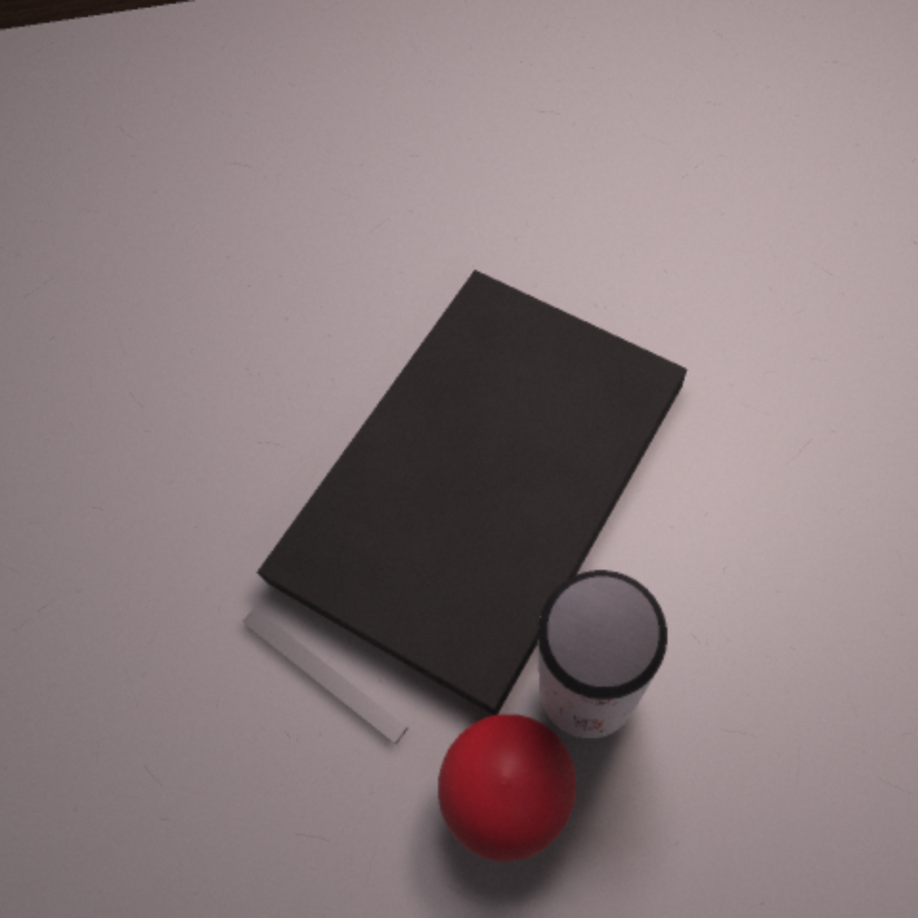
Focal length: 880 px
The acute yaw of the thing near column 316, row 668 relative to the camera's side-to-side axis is 38°.
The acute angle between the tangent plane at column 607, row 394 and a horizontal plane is 0°.
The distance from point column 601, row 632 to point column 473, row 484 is 7 inches.
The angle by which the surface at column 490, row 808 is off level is 23°.
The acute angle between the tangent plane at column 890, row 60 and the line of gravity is 90°.
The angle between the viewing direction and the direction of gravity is 25°.
